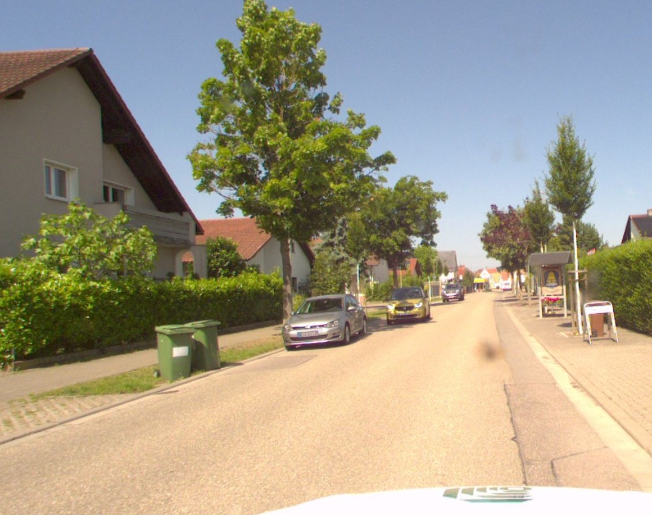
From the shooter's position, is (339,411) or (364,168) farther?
(364,168)

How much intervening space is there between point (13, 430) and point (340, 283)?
34705mm

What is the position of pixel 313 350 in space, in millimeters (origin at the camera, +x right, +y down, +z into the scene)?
(-162, 2424, 14937)

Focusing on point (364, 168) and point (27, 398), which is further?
point (364, 168)

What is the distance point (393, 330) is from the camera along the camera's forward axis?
19683mm

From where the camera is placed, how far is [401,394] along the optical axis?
757 centimetres

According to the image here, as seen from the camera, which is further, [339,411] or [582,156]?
[582,156]

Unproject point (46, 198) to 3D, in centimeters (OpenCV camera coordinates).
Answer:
(-844, -181, 2087)

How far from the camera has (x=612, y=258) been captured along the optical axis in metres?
15.0

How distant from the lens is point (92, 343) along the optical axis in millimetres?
17290

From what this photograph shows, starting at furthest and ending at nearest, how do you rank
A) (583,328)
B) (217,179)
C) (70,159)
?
(70,159)
(217,179)
(583,328)

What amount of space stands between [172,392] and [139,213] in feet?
48.7

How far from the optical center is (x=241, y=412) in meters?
7.54

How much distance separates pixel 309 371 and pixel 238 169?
9.65 m

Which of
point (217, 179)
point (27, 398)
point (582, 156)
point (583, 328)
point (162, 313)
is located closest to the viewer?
point (27, 398)

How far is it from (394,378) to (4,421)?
17.5 feet

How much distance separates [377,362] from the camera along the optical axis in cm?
1118

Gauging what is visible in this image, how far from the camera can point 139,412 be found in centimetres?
850

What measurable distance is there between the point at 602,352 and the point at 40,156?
18.5m

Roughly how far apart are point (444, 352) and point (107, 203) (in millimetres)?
15049

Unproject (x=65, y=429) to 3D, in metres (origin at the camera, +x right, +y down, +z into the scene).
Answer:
(-3.14, 2.19, 8.12)

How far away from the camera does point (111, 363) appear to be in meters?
15.3

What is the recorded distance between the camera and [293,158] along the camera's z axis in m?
17.0
